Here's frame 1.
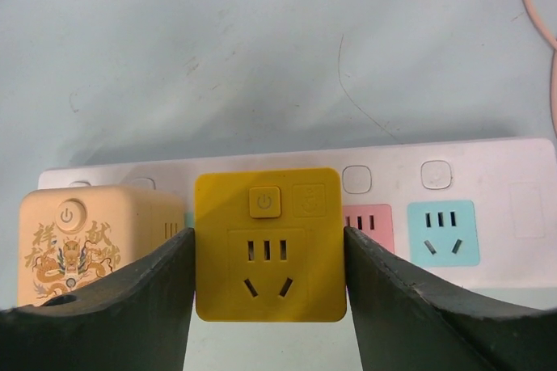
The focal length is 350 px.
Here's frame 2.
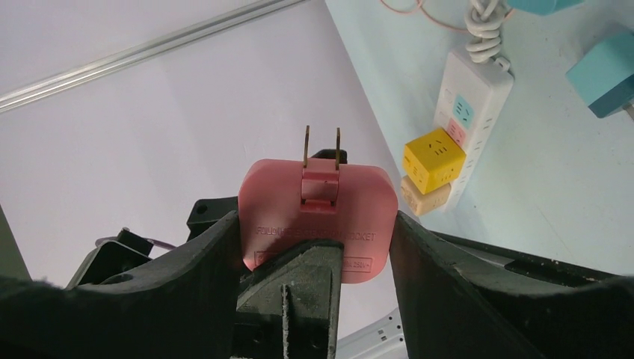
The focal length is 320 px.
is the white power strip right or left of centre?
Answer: right
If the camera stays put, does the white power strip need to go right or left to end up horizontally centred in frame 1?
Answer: left
